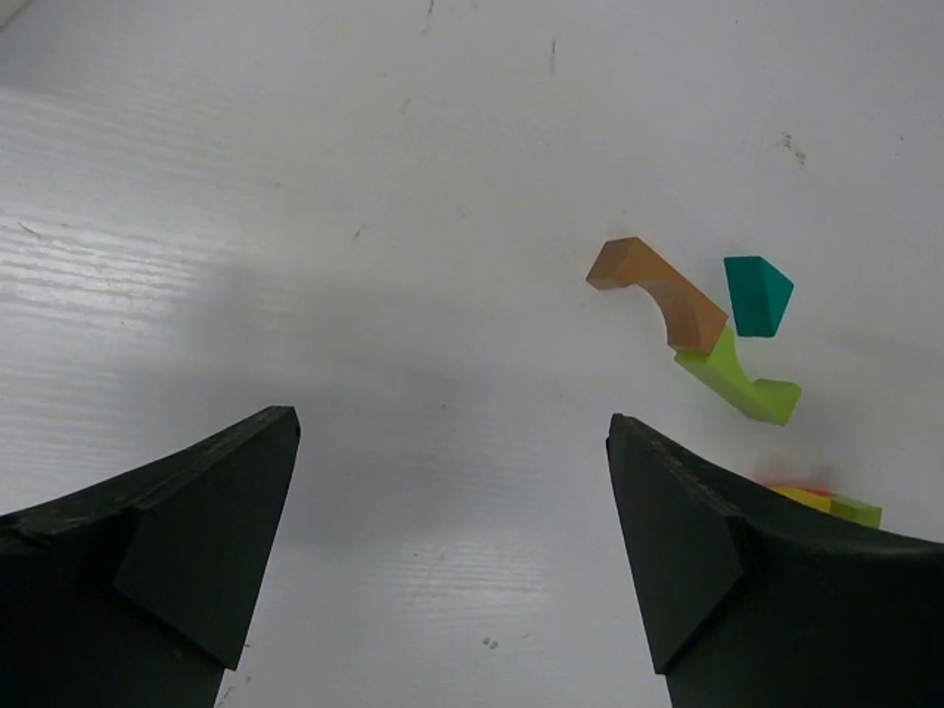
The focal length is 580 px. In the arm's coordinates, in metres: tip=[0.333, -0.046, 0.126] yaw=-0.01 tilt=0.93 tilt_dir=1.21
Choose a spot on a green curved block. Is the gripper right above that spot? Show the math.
Green curved block: at (769, 401)
Going straight down, the gripper lands at: (349, 388)
Error right in the image ≈ 0.231 m
Error up in the image ≈ -0.012 m
Image right, in the arm's axes = (cos(yaw), sin(yaw)) = (cos(-0.01), sin(-0.01)) = (1.000, -0.010)
Image up, in the arm's axes = (-sin(yaw), cos(yaw)) = (0.010, 1.000)
Move = error right × image right + error up × image up = 0.231 × (1.000, -0.010) + (-0.012) × (0.010, 1.000) = (0.231, -0.014) m
Target = tip + move = (0.333, -0.046) + (0.231, -0.014) = (0.564, -0.060) m
Length of the move = √(0.231² + (-0.014)²) = 0.231 m
Lined up (within 0.02 m)? 0.231 ≥ 0.02, so no
